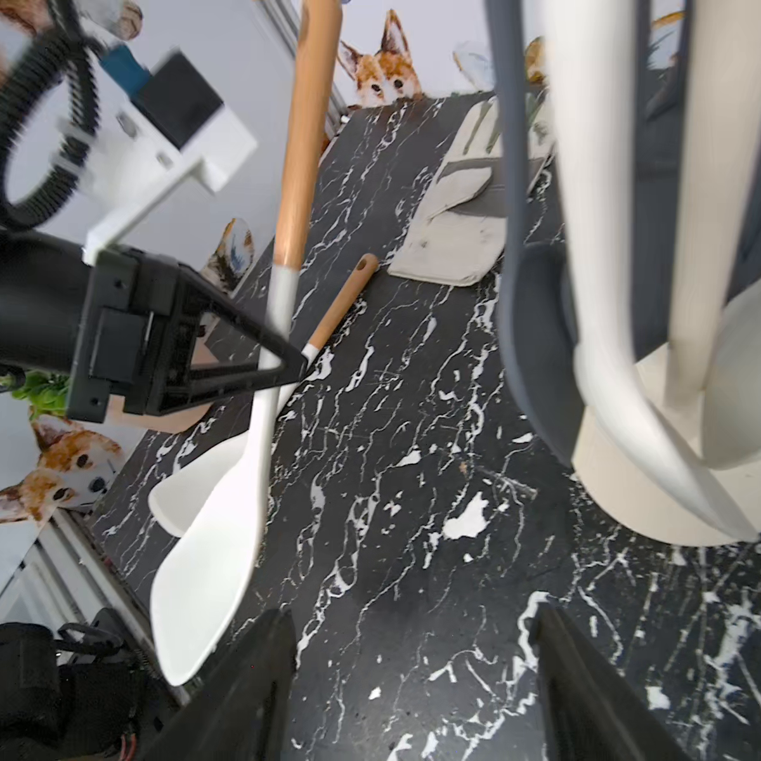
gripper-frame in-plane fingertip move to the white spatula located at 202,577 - left 130 mm; down 124 mm
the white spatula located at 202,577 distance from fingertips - 216 mm
